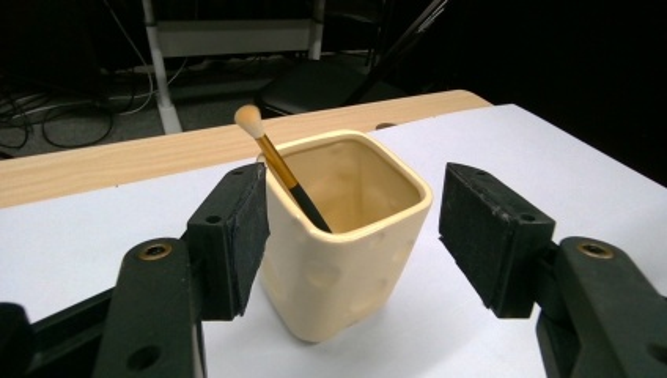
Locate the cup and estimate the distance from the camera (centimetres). [342, 237], 15.6 centimeters
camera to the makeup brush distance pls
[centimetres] 19.5
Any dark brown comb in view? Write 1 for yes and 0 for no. 0
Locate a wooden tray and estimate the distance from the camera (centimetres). no wooden tray in view
